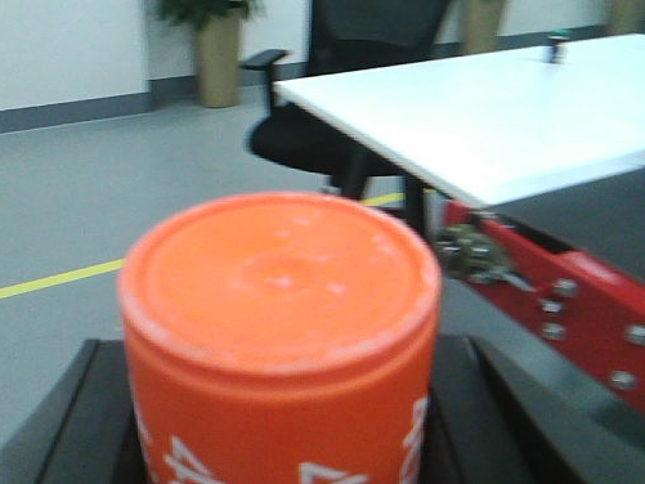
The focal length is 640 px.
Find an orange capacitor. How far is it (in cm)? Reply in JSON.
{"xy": [277, 291], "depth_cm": 10.1}
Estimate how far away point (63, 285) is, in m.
2.149
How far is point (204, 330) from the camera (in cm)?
9.7
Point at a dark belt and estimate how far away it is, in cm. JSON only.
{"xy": [622, 220], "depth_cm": 76.2}
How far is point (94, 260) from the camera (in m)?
2.288
